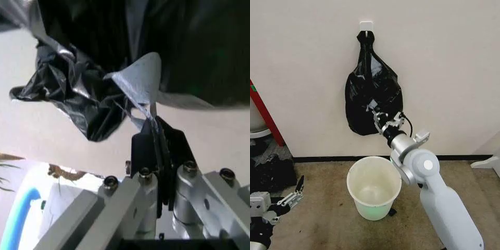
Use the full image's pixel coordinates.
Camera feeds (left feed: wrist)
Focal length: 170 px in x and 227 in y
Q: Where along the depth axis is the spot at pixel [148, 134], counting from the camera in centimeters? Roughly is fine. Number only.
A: 12
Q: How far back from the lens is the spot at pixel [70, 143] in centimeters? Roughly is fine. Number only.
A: 56
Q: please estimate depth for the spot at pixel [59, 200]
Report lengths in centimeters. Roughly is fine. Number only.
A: 113
